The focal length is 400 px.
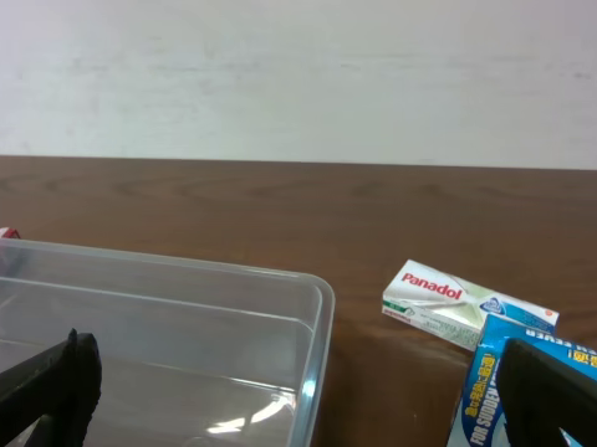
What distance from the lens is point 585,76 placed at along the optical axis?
1.643 ft

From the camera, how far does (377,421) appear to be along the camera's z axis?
262 millimetres

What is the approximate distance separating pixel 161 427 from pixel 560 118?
1.909ft

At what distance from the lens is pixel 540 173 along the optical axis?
0.581 metres

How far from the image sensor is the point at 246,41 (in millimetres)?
526

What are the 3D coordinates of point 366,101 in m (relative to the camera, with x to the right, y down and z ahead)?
(0.093, -0.167, 0.549)

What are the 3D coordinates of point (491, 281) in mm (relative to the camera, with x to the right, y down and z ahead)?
(182, 54, 379)

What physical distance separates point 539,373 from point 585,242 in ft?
1.429

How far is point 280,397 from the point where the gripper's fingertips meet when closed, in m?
0.203

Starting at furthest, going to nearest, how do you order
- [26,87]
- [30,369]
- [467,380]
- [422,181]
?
[26,87] > [422,181] > [467,380] > [30,369]

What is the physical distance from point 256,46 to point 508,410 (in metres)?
0.526

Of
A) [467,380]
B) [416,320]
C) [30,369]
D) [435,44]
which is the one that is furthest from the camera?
[435,44]

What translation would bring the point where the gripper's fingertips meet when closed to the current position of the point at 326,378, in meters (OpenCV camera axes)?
(0.021, 0.078, 0.198)

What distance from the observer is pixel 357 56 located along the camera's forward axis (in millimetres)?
519

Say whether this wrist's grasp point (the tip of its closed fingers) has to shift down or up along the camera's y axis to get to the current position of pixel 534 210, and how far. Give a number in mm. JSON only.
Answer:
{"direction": "up", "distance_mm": 50}

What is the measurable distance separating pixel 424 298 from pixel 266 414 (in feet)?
0.485

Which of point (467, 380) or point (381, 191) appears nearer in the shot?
point (467, 380)

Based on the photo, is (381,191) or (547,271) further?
(381,191)

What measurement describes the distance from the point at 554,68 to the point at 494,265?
0.286m

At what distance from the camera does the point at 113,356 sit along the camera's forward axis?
31.1 cm

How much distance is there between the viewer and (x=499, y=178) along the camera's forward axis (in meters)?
0.567

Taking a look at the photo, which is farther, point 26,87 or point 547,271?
point 26,87

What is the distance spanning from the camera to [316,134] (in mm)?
580

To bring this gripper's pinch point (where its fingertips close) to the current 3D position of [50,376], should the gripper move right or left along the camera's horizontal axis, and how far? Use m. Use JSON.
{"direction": "left", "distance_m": 0.047}

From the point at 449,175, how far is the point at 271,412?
43.5 cm

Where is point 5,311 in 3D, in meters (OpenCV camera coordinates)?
(-0.233, 0.070, 0.317)

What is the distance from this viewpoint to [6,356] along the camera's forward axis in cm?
31.3
